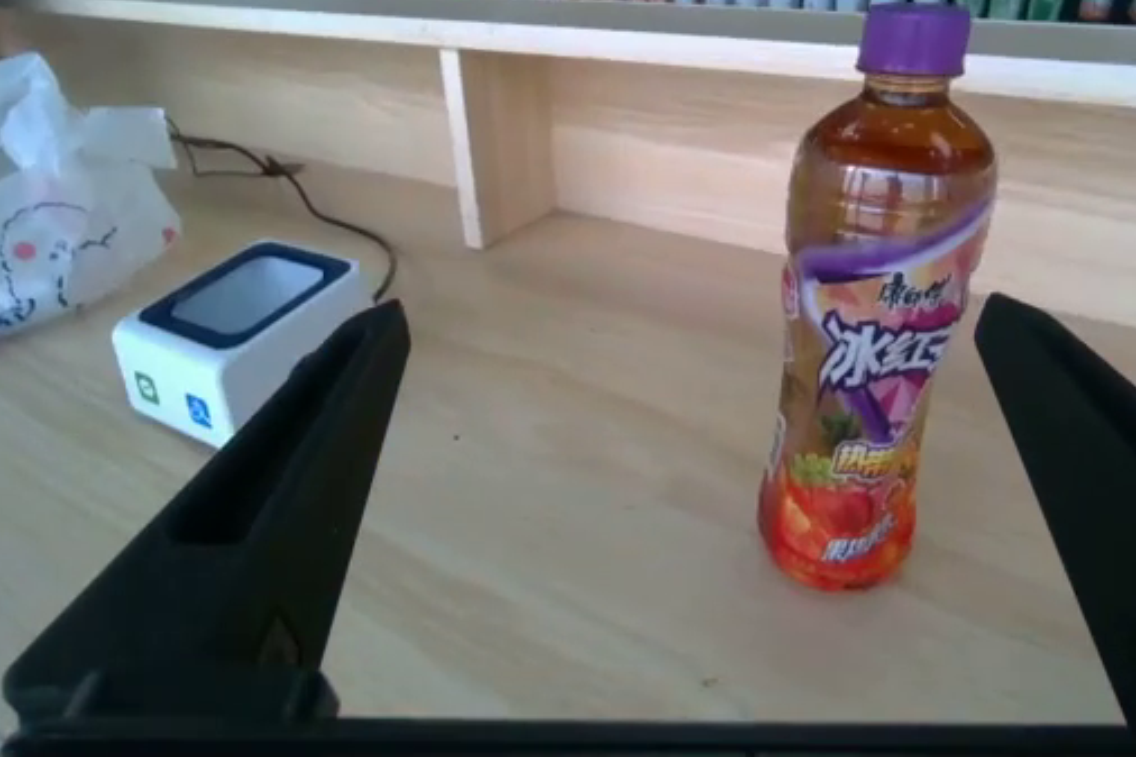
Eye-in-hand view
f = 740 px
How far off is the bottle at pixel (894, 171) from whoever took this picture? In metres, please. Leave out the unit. 0.214
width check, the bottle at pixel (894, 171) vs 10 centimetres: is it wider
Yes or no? No.
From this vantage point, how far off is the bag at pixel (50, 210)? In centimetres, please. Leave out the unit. 49.9
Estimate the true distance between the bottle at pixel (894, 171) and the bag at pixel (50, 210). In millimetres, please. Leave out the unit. 563
